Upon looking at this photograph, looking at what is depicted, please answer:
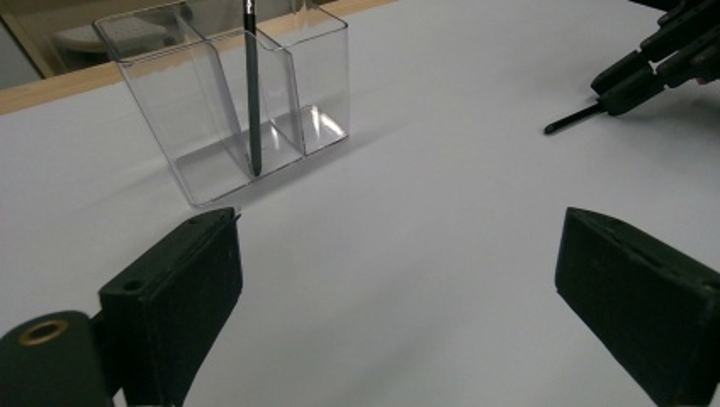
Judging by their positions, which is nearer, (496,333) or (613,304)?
(613,304)

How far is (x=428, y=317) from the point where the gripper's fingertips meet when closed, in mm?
95

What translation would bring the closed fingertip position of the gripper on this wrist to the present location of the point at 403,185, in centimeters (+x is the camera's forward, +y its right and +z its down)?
(13.9, 1.9, -1.8)

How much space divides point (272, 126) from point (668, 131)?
30.9 centimetres

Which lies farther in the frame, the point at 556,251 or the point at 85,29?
the point at 85,29

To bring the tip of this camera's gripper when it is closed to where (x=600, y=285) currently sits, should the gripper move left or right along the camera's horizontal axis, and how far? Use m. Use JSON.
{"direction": "right", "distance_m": 0.039}

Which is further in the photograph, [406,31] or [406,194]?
[406,31]

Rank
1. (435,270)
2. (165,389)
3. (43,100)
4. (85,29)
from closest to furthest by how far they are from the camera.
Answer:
(165,389)
(435,270)
(43,100)
(85,29)

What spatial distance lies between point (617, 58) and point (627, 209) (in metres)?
0.226

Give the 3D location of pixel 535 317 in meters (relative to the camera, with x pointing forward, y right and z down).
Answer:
(0.188, 0.091, 0.059)

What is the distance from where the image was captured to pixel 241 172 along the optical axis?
0.787 ft

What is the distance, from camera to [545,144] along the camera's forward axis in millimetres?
281

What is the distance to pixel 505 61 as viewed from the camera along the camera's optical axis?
0.371 metres

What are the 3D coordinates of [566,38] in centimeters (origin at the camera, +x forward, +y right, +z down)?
(40.6, 23.1, -18.3)

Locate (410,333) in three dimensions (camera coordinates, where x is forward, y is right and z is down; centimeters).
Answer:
(18.2, 2.5, 6.5)

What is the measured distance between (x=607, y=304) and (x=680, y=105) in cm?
35.0

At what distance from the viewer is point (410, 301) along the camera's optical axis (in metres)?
0.194

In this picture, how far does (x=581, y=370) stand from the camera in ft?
0.558

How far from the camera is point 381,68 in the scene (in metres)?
0.359

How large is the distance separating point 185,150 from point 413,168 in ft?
0.484

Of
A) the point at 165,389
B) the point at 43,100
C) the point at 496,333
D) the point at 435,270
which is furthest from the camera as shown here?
the point at 43,100

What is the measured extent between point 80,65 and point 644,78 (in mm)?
1968

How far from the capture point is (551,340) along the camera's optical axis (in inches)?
7.09

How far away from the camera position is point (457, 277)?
204 millimetres

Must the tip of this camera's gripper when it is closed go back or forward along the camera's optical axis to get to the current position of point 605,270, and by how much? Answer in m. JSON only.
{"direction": "back", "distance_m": 0.039}

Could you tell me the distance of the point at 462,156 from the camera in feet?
0.893

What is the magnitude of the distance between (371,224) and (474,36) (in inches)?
11.59
